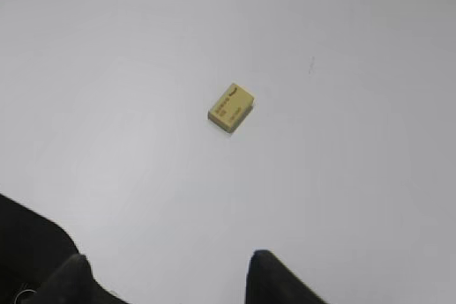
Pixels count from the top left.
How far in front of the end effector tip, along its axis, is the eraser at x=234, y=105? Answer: The fingertips would draw level with the eraser at x=234, y=105 after a forward move of 0.227 metres.
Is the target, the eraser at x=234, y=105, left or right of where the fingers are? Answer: For alignment with the eraser at x=234, y=105, the direction of travel is right.
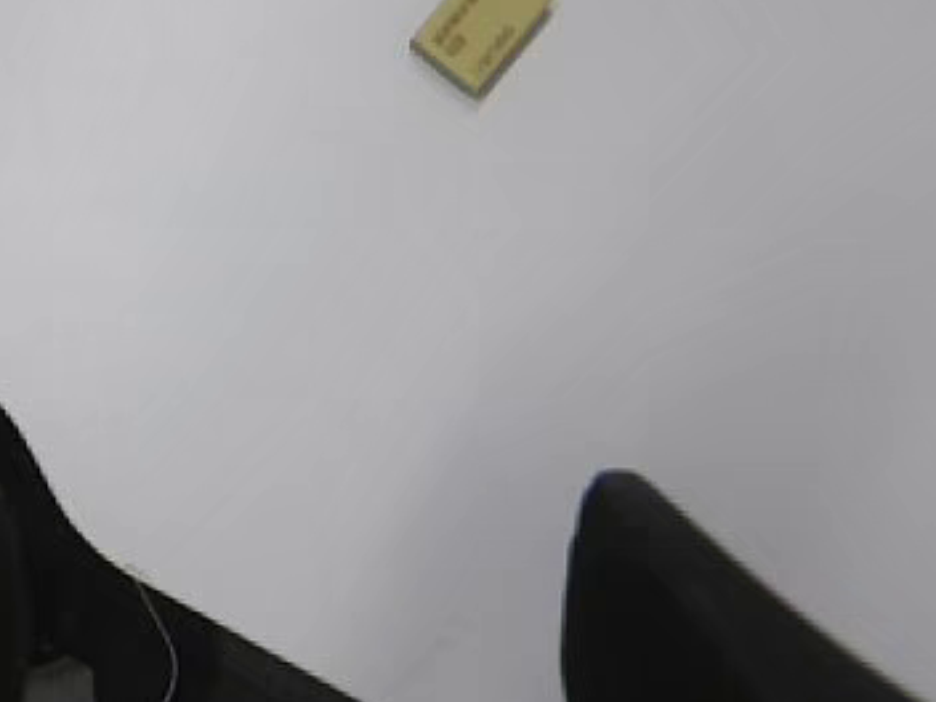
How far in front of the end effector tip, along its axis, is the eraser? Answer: The fingertips would draw level with the eraser after a forward move of 0.223 metres.
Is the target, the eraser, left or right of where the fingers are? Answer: For alignment with the eraser, the direction of travel is right.
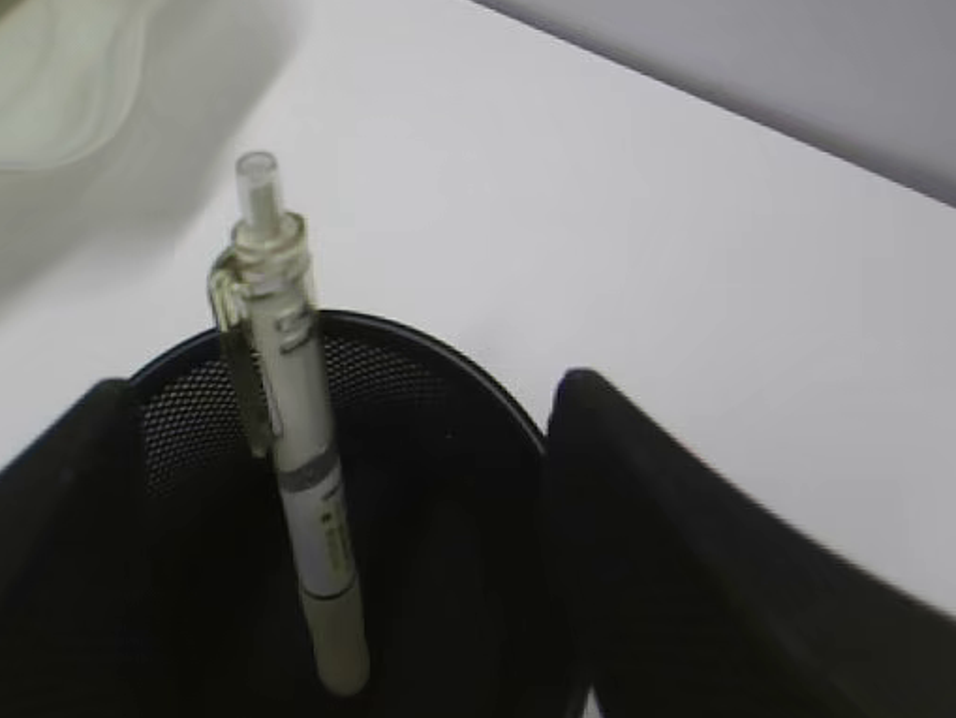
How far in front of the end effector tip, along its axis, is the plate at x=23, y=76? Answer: The fingertips would draw level with the plate after a forward move of 0.187 metres.
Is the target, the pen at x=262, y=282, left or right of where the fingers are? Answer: For alignment with the pen, the direction of travel is left.
